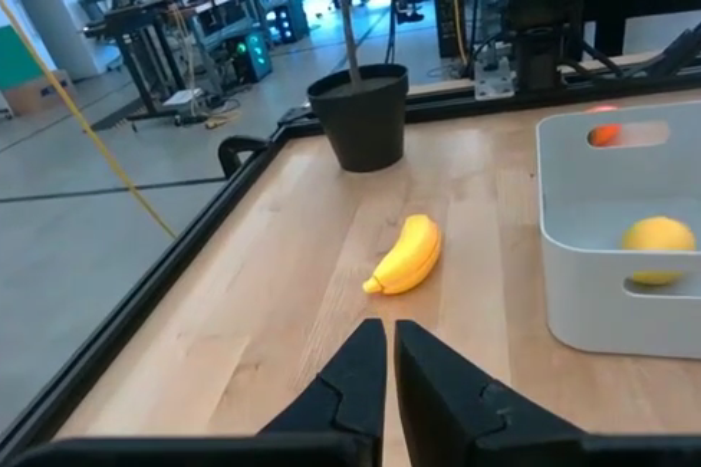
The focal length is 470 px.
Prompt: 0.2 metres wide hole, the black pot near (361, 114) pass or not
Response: Yep

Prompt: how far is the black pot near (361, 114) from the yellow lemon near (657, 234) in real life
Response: Approx. 32.0 centimetres

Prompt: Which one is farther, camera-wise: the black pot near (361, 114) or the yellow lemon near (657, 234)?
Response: The black pot

